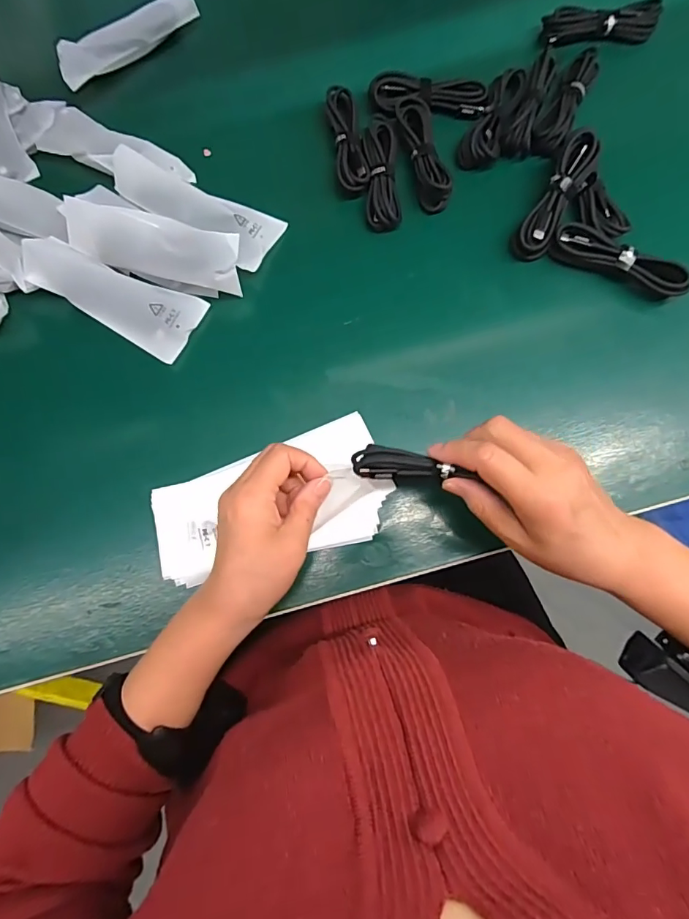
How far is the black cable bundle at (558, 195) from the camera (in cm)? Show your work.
Edges: (594, 133), (522, 260)
Physical span ≈ 12.5 cm
Span in the image = sqrt((594 - 522)^2 + (260 - 133)^2) = 146 px
Focal length ≈ 470 px
Distance = focal length * physical span / span in the image = 470 * 12.5 / 146 = 40.2 cm
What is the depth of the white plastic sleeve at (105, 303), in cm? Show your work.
Edges: (21, 248), (191, 334)
Physical span ≈ 16.5 cm
Span in the image = sqrt((191 - 21)^2 + (334 - 248)^2) = 191 px
Distance = focal length * physical span / span in the image = 470 * 16.5 / 191 = 40.6 cm
